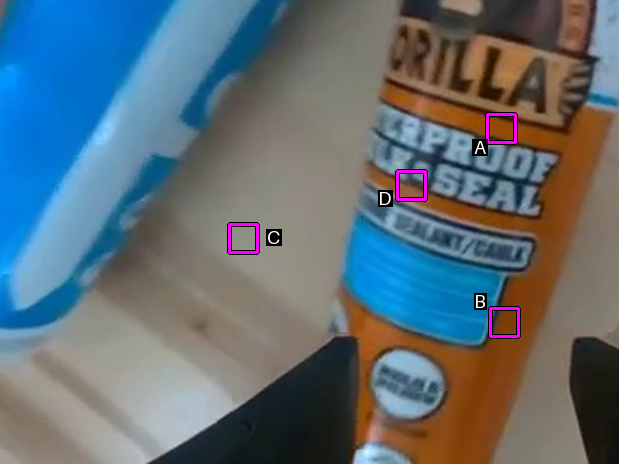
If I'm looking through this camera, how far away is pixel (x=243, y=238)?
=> about 18.3 centimetres
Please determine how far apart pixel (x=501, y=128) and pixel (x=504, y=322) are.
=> about 4.0 centimetres
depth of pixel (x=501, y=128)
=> about 10.3 centimetres
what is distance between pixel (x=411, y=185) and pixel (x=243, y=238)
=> about 8.1 centimetres
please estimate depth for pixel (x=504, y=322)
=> about 11.6 centimetres
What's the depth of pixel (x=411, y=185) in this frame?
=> about 11.3 centimetres
